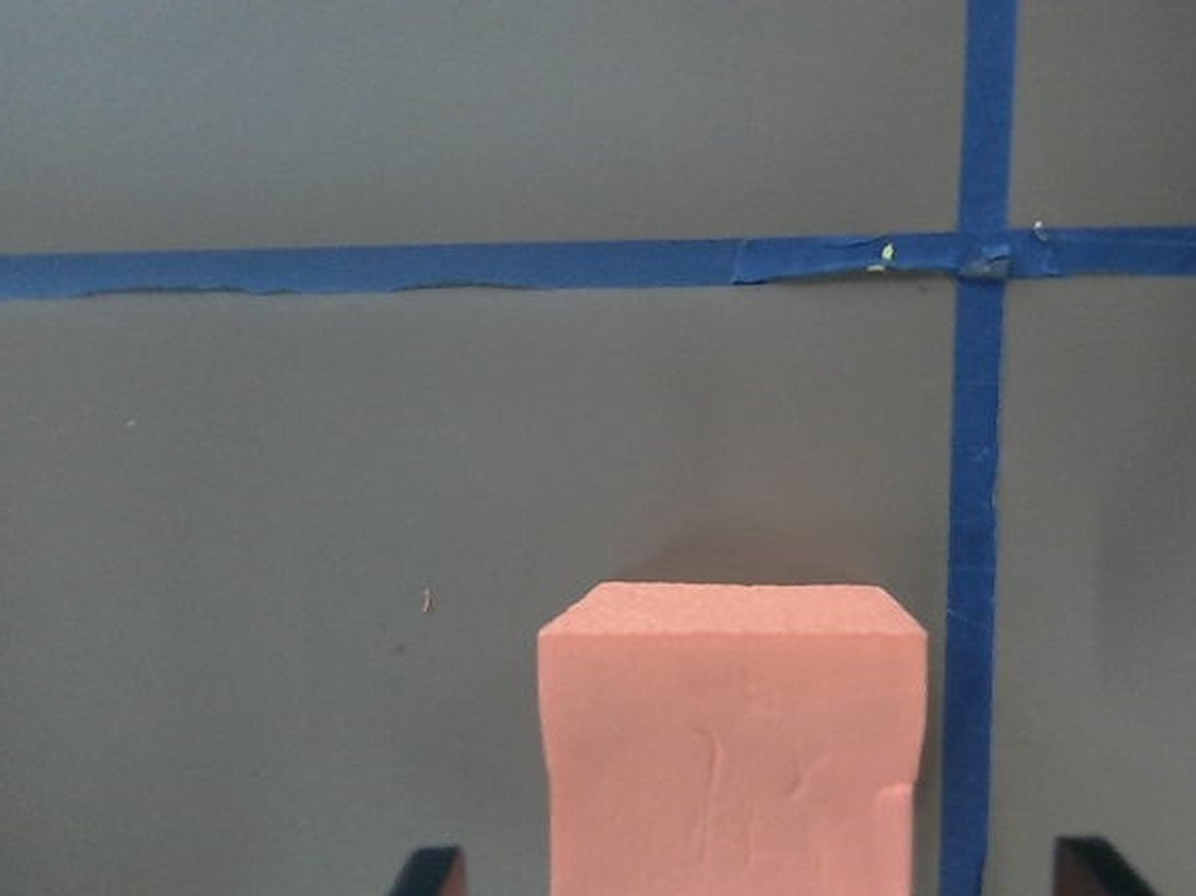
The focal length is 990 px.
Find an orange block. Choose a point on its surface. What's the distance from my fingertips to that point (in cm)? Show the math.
Where the fingertips would meet: pixel (753, 868), depth ≈ 16.0 cm
Orange block: pixel (733, 727), depth ≈ 15.1 cm
Ahead = object depth - fingertip depth = 15.1 - 16.0 = -0.9 cm
Right of the fingertips ≈ -0.4 cm
Down from the fingertips ≈ -2.5 cm
Distance = √(ahead² + right² + down²) = √((-0.9)² + (-0.4)² + (-2.5)²) = 2.7 cm
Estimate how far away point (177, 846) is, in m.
0.22
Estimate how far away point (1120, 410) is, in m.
0.20
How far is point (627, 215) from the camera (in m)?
0.21
